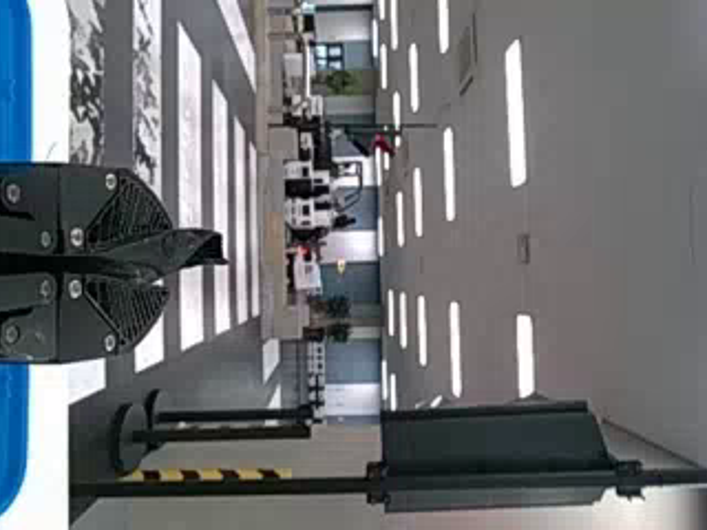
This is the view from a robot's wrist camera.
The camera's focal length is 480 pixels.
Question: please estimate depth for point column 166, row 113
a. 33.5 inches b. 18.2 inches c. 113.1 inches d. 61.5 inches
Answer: c.

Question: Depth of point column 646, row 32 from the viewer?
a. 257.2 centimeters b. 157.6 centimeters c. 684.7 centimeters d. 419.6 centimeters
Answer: a.

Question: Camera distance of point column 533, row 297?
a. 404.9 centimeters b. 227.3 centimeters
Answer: a.

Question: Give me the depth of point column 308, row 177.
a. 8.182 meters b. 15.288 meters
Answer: a.

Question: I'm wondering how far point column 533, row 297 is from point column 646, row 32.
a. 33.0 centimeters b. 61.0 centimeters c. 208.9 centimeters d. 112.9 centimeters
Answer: c.

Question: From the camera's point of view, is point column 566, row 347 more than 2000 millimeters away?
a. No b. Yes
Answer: b.

